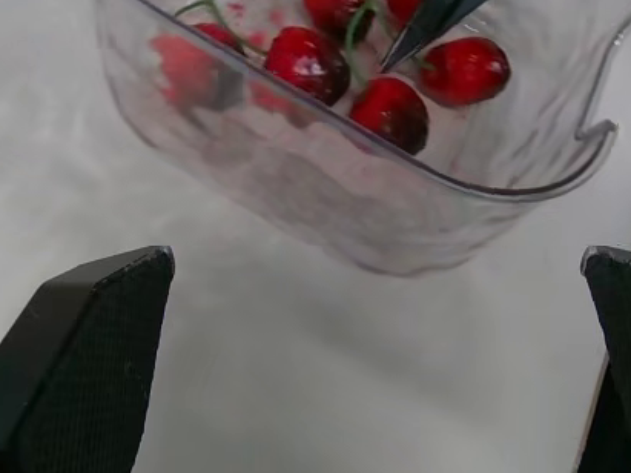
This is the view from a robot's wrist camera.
depth from camera for the point at 347,358
Answer: 7.4 in
What is the distance between the camera and the point at 20,238?
Answer: 7.0 in
Which one's nearer, the point at 516,65 or the point at 321,214?
Answer: The point at 321,214
Camera distance of the point at 315,9?
Answer: 9.2 in
The point at 475,65 — depth?
Answer: 9.2 in
Along the viewing direction, how far away is the point at 450,137?
Answer: 9.3 in
